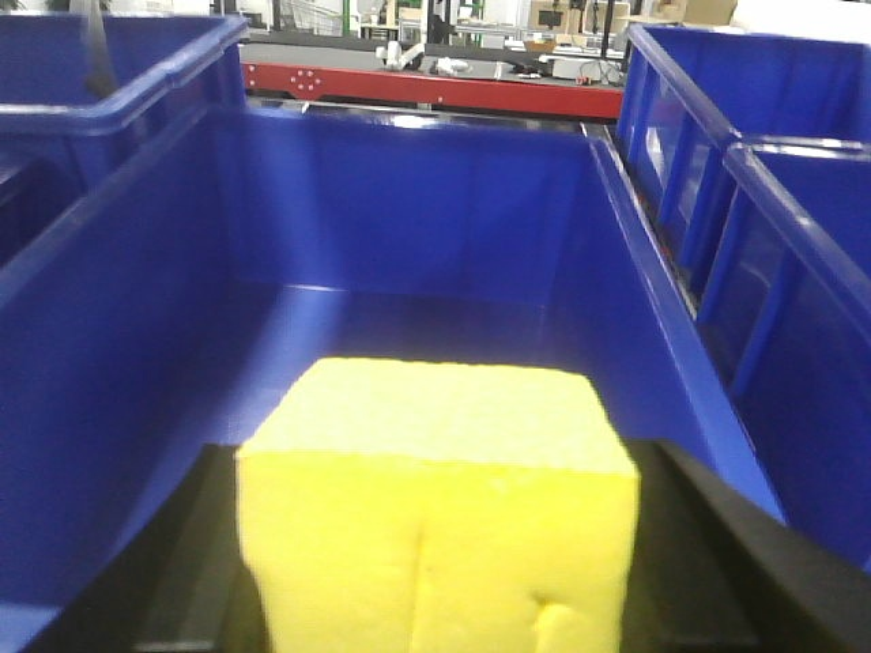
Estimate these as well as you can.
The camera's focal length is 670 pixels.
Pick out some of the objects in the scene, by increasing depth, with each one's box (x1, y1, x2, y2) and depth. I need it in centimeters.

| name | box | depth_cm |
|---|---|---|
| blue plastic bin | [698, 144, 871, 571] | 49.0 |
| blue plastic bin | [0, 110, 780, 649] | 50.6 |
| blue plastic bin | [0, 14, 245, 264] | 57.6 |
| blue plastic bin | [618, 26, 871, 295] | 72.2 |

